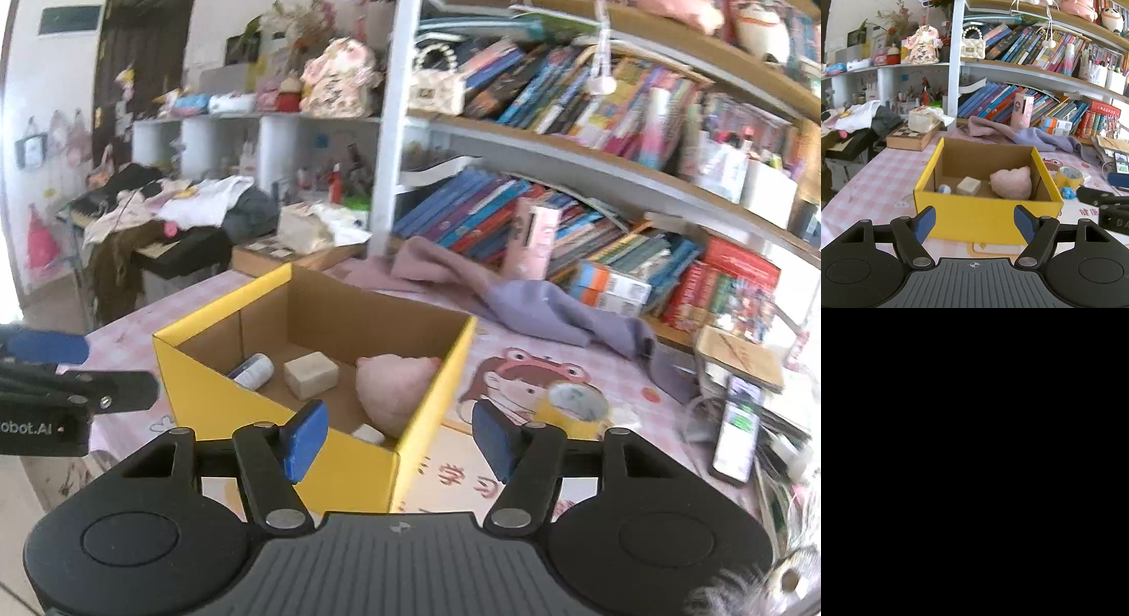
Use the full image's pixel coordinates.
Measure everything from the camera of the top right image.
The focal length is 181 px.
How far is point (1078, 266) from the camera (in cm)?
5.1
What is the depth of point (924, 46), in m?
0.598
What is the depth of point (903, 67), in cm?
91.2
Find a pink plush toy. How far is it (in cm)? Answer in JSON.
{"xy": [1011, 183], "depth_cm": 39.6}
